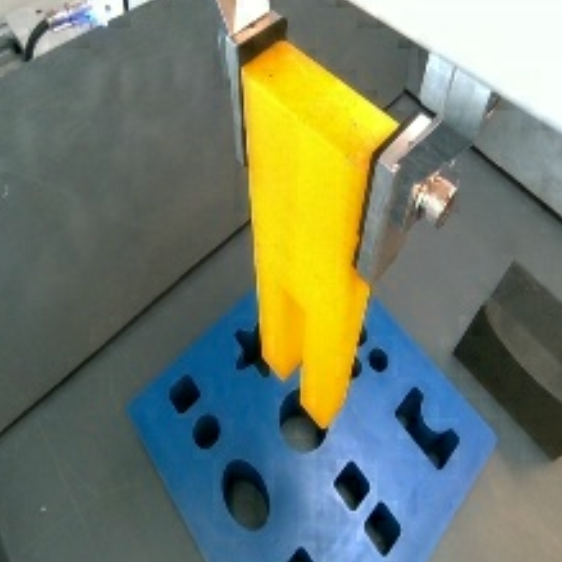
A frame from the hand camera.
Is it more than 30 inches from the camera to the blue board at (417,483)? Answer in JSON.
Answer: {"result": false}
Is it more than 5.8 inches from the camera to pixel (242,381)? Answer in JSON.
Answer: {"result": true}
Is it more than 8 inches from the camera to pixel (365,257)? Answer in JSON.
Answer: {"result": false}
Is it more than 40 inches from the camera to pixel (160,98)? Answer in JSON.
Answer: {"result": false}
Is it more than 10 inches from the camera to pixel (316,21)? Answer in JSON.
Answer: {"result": true}
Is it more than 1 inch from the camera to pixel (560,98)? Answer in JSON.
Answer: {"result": true}
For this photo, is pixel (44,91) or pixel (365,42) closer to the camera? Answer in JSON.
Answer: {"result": "pixel (44,91)"}
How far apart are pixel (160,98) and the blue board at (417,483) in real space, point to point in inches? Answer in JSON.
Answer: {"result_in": 14.6}
